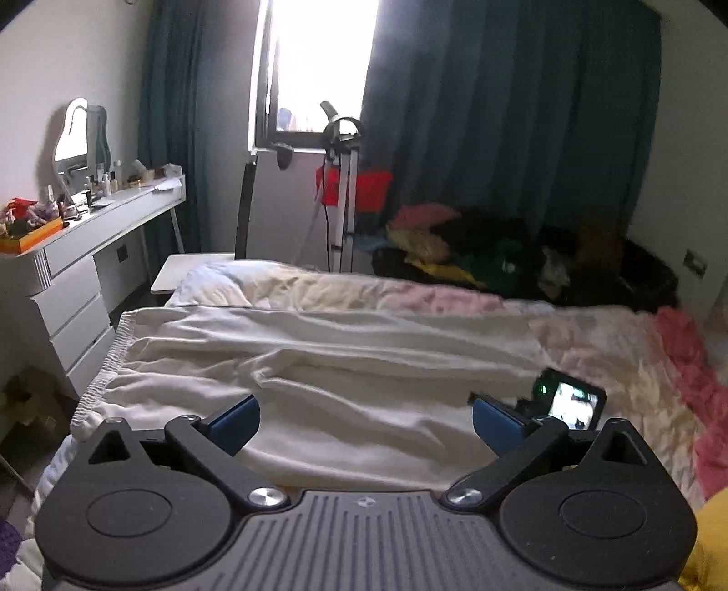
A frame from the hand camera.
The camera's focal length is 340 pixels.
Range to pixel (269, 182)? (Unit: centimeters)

181.9 cm

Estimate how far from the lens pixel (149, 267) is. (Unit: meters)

1.942 m

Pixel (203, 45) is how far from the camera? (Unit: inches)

51.0 in

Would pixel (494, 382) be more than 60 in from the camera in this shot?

no

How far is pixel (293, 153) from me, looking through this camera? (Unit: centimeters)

174.5 cm

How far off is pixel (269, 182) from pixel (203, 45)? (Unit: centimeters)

98.5 cm

